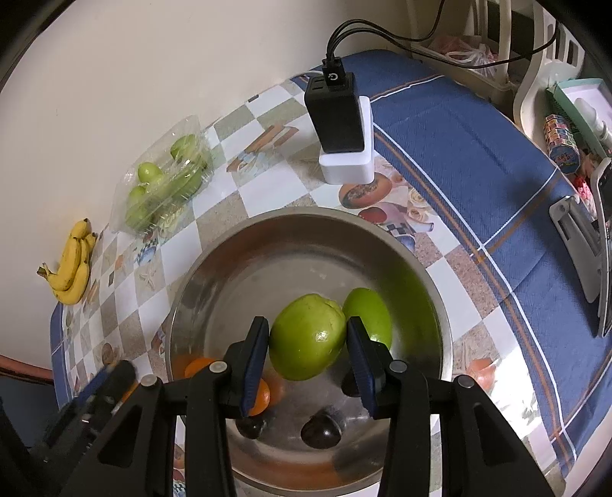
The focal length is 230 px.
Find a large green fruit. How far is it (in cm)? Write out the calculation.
Position in the image: (309, 330)
Endpoints: (275, 320), (337, 355)
Apparent size = sqrt((337 - 275)^2 + (355 - 320)^2) = 71 px
Physical size ≈ 3.6 cm
Depth = focal length * physical size / apparent size = 230 * 3.6 / 71 = 11.7 cm
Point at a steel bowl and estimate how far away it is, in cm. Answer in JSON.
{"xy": [285, 254], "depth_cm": 20.8}
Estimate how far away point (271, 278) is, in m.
0.21
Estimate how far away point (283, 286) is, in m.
0.20
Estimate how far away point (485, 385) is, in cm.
12.4
